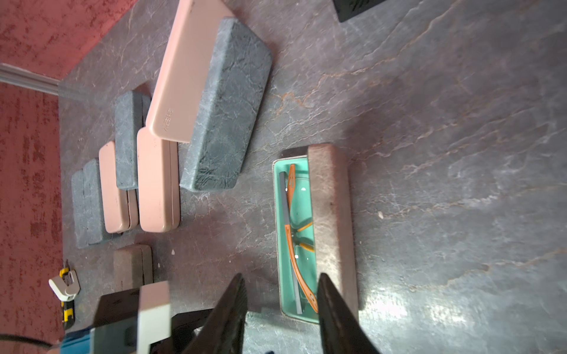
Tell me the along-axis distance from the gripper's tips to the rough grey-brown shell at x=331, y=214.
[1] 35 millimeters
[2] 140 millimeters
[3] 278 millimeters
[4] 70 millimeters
[4]
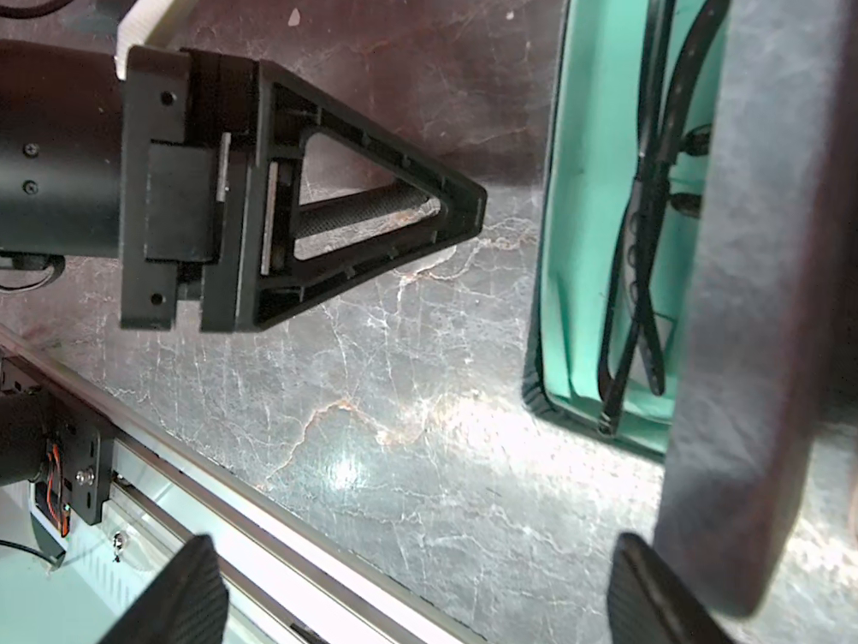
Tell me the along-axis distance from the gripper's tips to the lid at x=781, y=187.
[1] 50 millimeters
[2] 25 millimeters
[2]
